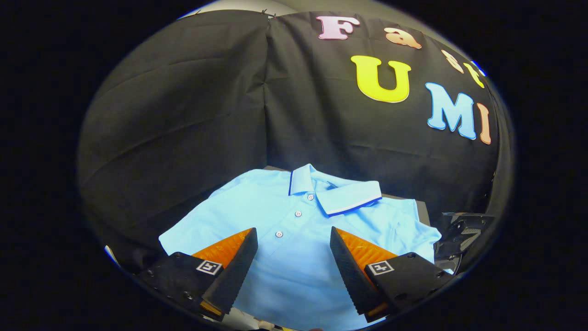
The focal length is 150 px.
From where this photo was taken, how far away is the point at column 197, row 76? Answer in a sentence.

The camera is separated from the point at column 197, row 76 by 15.3 inches.

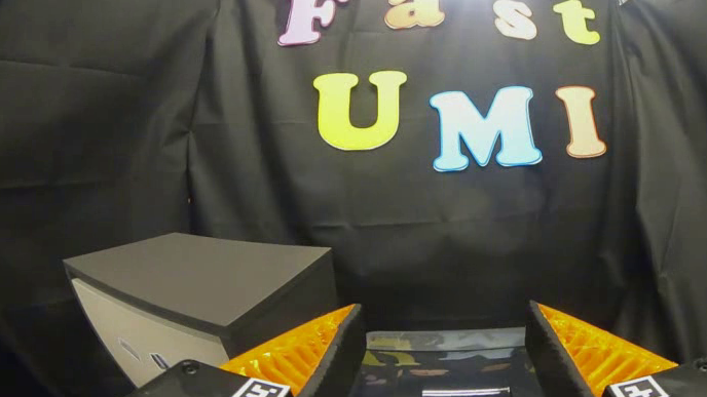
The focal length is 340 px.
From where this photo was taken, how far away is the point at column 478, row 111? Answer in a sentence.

The camera is separated from the point at column 478, row 111 by 39.5 inches.

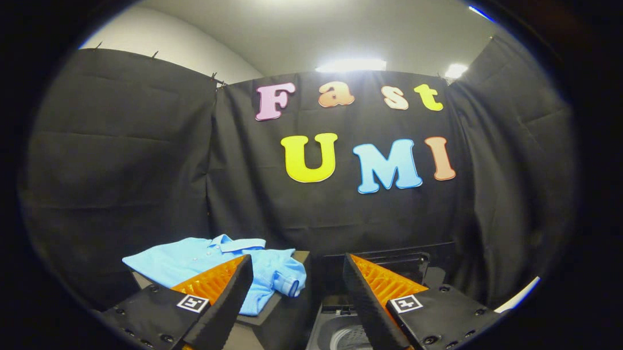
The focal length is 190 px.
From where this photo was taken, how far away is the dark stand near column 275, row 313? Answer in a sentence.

The camera is separated from the dark stand near column 275, row 313 by 7.7 inches.

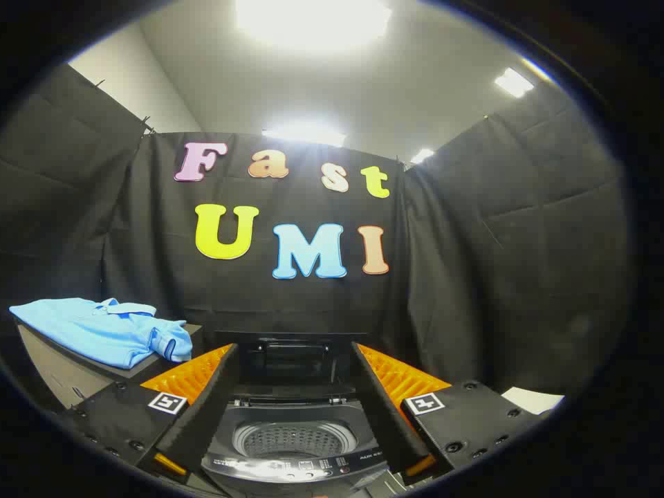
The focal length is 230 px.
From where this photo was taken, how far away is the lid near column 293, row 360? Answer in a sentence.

The camera is separated from the lid near column 293, row 360 by 17.7 inches.

